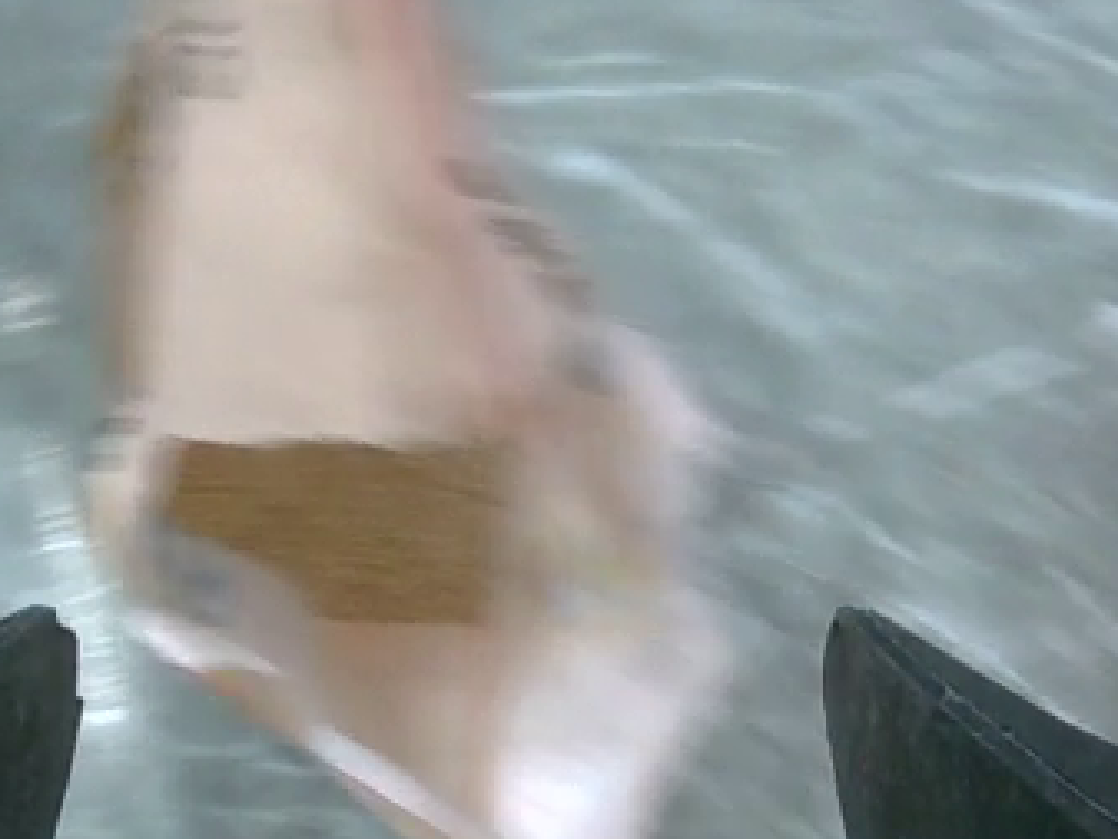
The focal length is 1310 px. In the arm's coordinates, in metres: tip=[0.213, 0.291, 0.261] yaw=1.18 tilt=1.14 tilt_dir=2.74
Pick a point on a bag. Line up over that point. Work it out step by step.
Bag: at (426, 575)
Where the gripper would land: (456, 695)
Error right in the picture ≈ -0.003 m
Error up in the picture ≈ 0.016 m
Picture right, in the arm's axes = (cos(yaw), sin(yaw)) = (cos(1.18), sin(1.18)) = (0.381, 0.925)
Picture up, in the arm's axes = (-sin(yaw), cos(yaw)) = (-0.925, 0.381)
Move = error right × picture right + error up × picture up = -0.003 × (0.381, 0.925) + 0.016 × (-0.925, 0.381) = (-0.016, 0.003) m
Goal = tip + move = (0.213, 0.291) + (-0.016, 0.003) = (0.197, 0.294) m
Length of the move = √((-0.016)² + 0.003²) = 0.016 m
Lined up already (within 0.02 m)? 0.016 < 0.02, so yes
